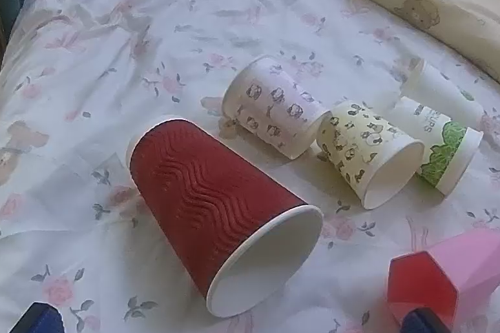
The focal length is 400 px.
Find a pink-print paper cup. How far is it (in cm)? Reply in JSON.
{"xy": [274, 107], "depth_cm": 30.2}
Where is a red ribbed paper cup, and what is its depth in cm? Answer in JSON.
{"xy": [216, 207], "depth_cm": 21.3}
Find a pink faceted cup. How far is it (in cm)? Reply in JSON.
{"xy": [455, 275], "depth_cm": 21.4}
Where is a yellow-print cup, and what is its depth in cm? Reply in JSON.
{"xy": [371, 152], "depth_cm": 27.9}
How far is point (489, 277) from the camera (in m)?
0.227
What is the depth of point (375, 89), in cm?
41.4
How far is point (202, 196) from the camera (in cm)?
22.0
